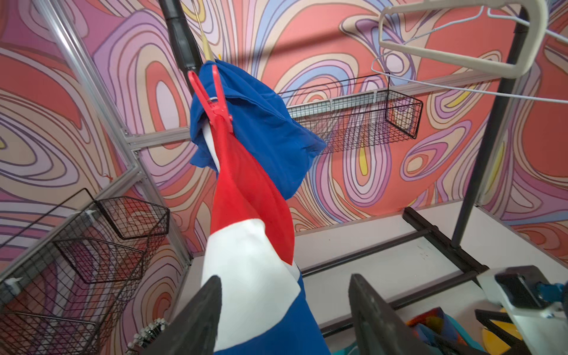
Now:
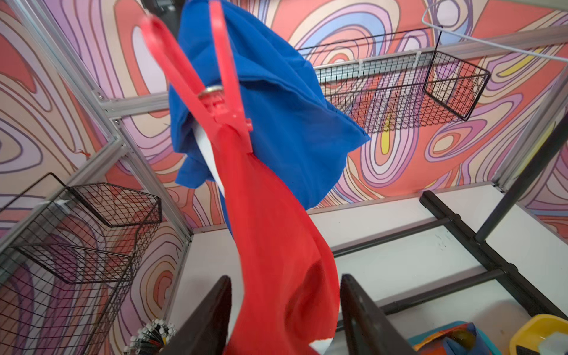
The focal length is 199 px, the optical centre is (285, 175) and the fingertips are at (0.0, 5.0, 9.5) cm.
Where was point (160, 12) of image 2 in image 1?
[186, 70]
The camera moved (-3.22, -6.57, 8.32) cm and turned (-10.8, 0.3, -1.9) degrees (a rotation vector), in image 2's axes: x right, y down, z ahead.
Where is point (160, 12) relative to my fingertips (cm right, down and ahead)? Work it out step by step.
Match in image 1: (186, 70)
Lens distortion: small, but non-square pixels can throw off triangulation
Depth by eye ≈ 15.0 cm
Right of the camera ≈ -9.5 cm
Down from the camera ≈ -11.5 cm
Offset = (right, down, depth) - fingertips = (-9.5, -11.5, 15.0) - (0.0, 5.0, 9.5) = (-9.5, -16.5, 5.5) cm
Between the fingers? no
